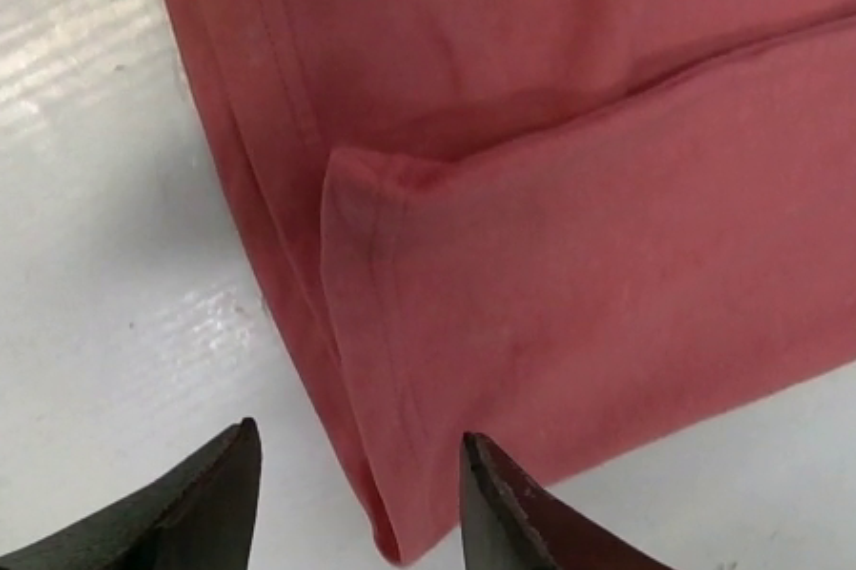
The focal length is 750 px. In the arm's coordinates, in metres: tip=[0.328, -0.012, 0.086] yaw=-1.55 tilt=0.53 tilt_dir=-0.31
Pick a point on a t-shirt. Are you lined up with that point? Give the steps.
T-shirt: pixel (601, 143)
Spot straight below the gripper: (323, 326)
Offset right in the image ≈ 0.078 m
Offset up in the image ≈ 0.051 m
Image right, in the arm's axes = (cos(yaw), sin(yaw)) = (cos(-1.55), sin(-1.55)) = (0.021, -1.000)
Image up, in the arm's axes = (-sin(yaw), cos(yaw)) = (1.000, 0.021)
Move = offset right · image right + offset up · image up = 0.078 · (0.021, -1.000) + 0.051 · (1.000, 0.021) = (0.053, -0.077) m
Target = tip + move = (0.328, -0.012) + (0.053, -0.077) = (0.381, -0.089) m
Length of the move = √(0.053² + (-0.077)²) = 0.093 m
Lined up (within 0.02 m)? 0.093 ≥ 0.02, so no
